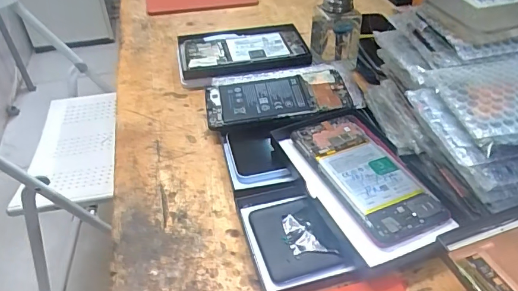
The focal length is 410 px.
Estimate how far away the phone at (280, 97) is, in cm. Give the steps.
Opposite edges: (205, 109), (348, 89)
True size across the line of sight ≈ 17.0 cm
Apparent size = √((348 − 205)² + (109 − 89)²) = 144 px
Depth = focal length × true size / apparent size = 410 × 17.0 / 144 = 48.4 cm
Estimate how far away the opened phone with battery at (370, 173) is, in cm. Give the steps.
Opposite edges: (321, 121), (419, 234)
True size across the line of sight ≈ 13.9 cm
Apparent size = √((419 − 321)² + (234 − 121)²) = 150 px
Depth = focal length × true size / apparent size = 410 × 13.9 / 150 = 38.0 cm
